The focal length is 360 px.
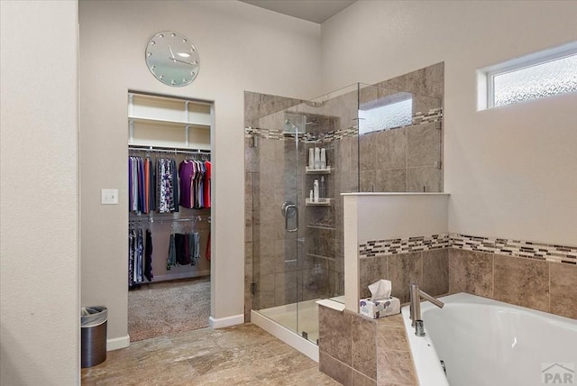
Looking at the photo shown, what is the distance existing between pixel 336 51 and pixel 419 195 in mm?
1965

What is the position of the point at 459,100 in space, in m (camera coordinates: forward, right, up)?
(2.65, 1.25, 0.67)

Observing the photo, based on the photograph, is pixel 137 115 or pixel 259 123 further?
pixel 137 115

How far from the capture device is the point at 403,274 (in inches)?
96.8

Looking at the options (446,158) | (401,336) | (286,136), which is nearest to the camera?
(401,336)

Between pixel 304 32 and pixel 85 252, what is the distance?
298cm

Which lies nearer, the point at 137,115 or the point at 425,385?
the point at 425,385

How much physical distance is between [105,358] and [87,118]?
5.86 ft

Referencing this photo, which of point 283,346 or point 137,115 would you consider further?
point 137,115

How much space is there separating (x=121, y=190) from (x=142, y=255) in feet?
6.42

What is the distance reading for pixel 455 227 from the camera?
270 centimetres

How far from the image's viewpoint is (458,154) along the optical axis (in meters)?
2.66

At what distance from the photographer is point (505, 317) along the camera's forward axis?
2.12 m

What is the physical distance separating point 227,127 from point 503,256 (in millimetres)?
2432

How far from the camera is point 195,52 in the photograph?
3.20m

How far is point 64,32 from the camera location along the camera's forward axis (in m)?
1.58

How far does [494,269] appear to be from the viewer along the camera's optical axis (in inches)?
95.7

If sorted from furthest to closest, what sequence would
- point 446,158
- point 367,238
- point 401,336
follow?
1. point 446,158
2. point 367,238
3. point 401,336

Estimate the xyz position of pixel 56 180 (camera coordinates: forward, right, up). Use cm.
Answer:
(156, -100, 5)

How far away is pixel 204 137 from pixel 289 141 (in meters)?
2.24

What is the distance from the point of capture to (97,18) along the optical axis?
2803 millimetres

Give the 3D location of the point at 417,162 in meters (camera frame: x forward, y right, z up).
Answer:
(2.87, 1.02, 0.24)

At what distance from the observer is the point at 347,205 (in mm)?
2338
